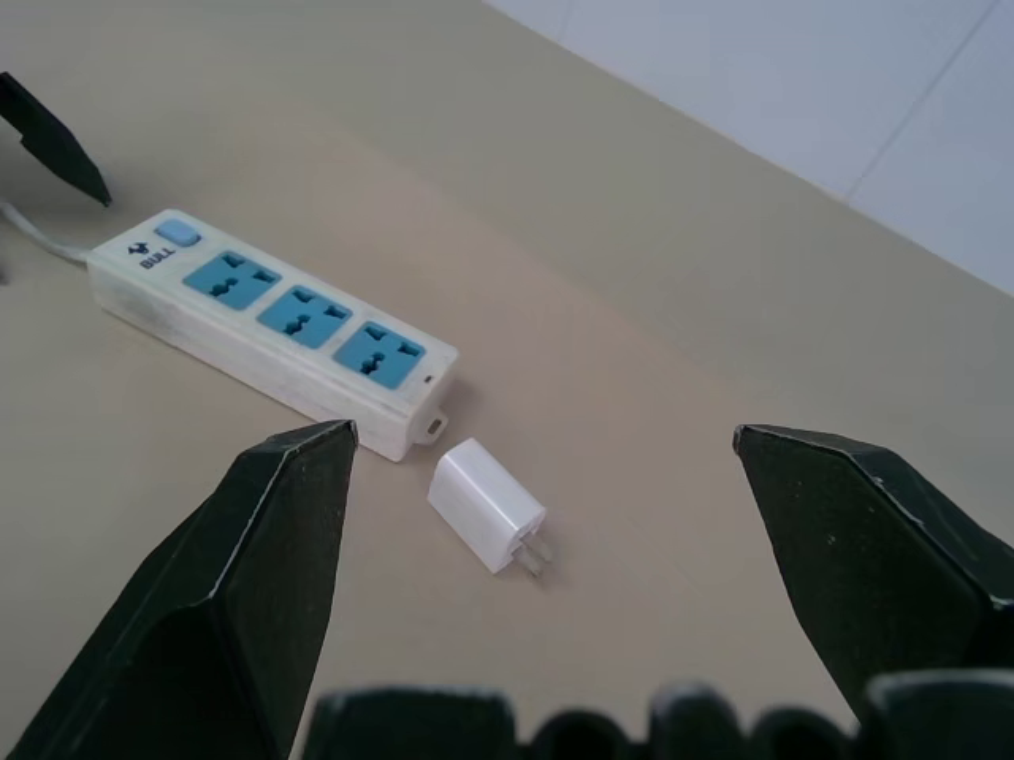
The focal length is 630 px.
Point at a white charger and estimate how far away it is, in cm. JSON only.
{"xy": [491, 510], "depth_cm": 25.5}
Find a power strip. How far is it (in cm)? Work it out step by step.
Position in the image: (319, 349)
Endpoints: (109, 240), (446, 416)
Span in the image = √((446 - 109)² + (416 - 240)²) = 380 px
Physical span ≈ 17.8 cm
Depth = focal length × physical span / span in the image = 630 × 17.8 / 380 = 29.5 cm
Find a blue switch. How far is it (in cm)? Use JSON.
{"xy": [175, 230], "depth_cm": 30.5}
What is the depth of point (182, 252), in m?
0.30
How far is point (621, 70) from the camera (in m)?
0.68
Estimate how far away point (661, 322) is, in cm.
42.5
